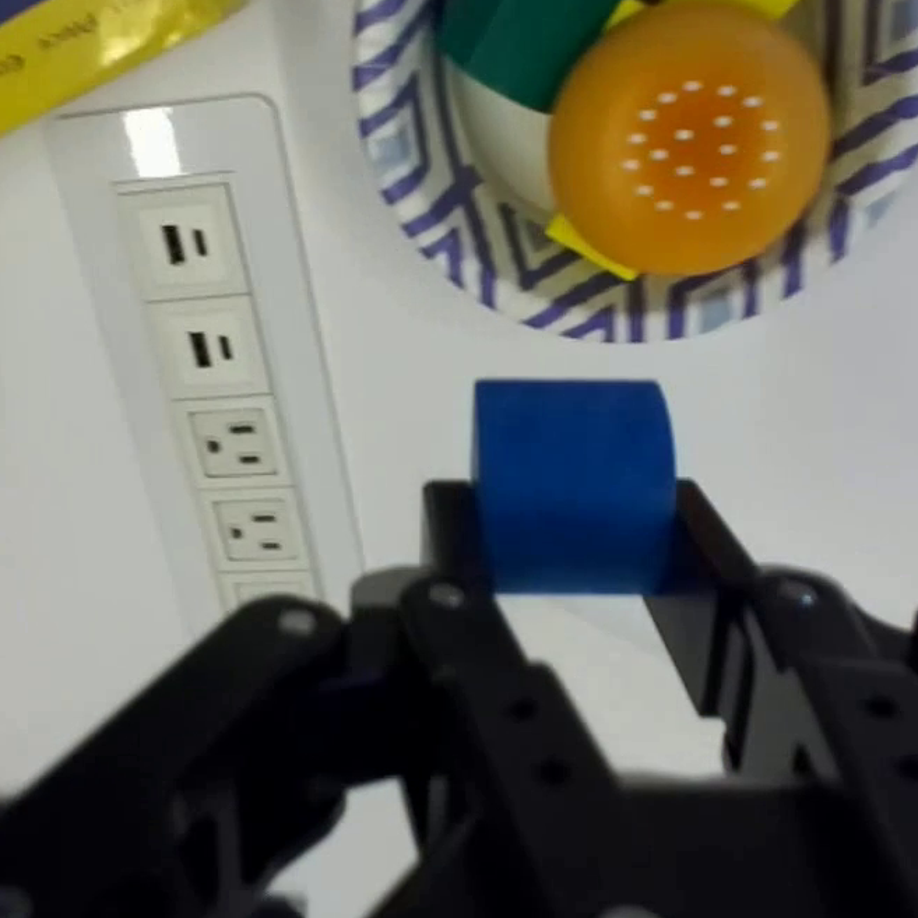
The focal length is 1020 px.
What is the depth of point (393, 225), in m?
0.325
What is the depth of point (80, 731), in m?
0.459
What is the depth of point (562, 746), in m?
0.092
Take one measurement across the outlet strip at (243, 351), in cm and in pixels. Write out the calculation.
Physical size ~ 7.5 cm
Endpoints: (115, 377), (318, 337)
Size in pixels = sqrt((318 - 115)**2 + (377 - 337)**2) = 207 px
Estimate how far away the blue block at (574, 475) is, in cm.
16.4
